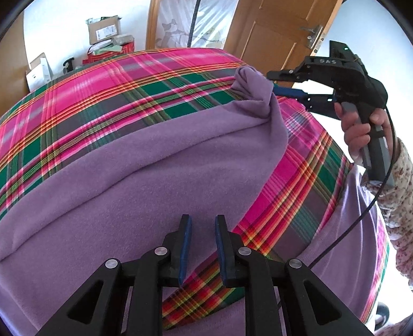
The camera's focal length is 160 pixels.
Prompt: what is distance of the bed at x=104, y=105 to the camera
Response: ~182 millimetres

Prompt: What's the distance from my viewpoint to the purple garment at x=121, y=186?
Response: ~125 millimetres

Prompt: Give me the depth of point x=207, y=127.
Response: ~175 millimetres

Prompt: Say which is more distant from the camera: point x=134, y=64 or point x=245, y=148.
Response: point x=134, y=64

